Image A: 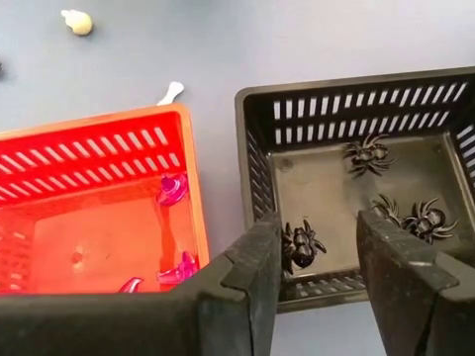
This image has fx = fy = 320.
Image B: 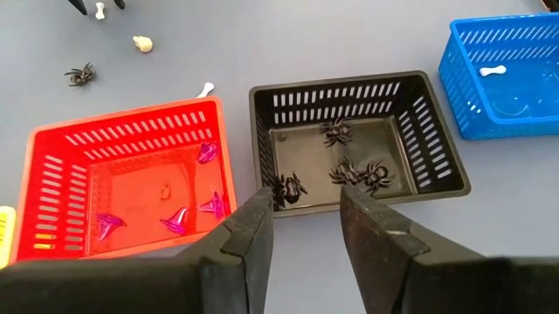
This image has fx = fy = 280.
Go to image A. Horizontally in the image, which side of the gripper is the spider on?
Right.
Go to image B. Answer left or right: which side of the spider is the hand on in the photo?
Right.
